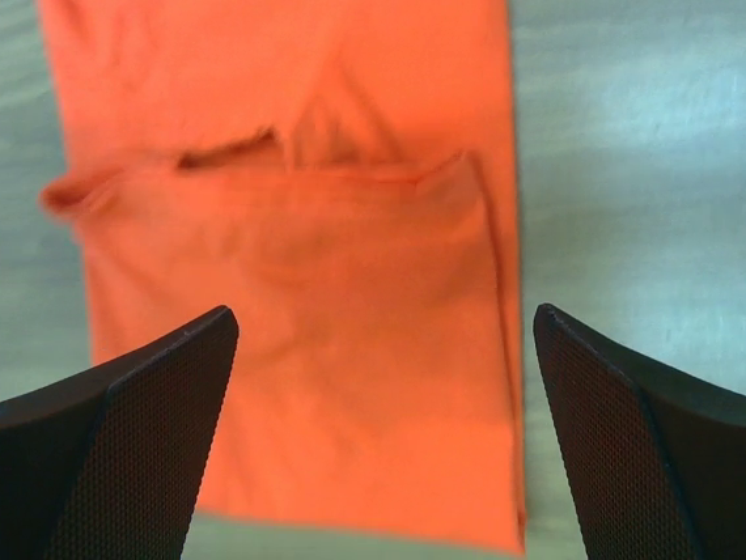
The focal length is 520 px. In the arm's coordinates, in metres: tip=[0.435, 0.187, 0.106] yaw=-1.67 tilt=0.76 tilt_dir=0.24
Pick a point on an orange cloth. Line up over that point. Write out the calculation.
Orange cloth: pixel (287, 101)
Going straight down, the gripper lands at: (444, 265)
Offset right in the picture ≈ -0.073 m
Offset up in the picture ≈ 0.072 m
Picture right, in the arm's axes = (cos(yaw), sin(yaw)) = (cos(-1.67), sin(-1.67)) = (-0.099, -0.995)
Picture up, in the arm's axes = (-sin(yaw), cos(yaw)) = (0.995, -0.099)
Move = offset right * picture right + offset up * picture up = -0.073 * (-0.099, -0.995) + 0.072 * (0.995, -0.099) = (0.079, 0.066) m
New position = tip + move = (0.435, 0.187) + (0.079, 0.066) = (0.514, 0.253) m
Length of the move = sqrt(0.079^2 + 0.066^2) = 0.103 m
Already lined up (within 0.02 m)? 0.103 >= 0.02, so no
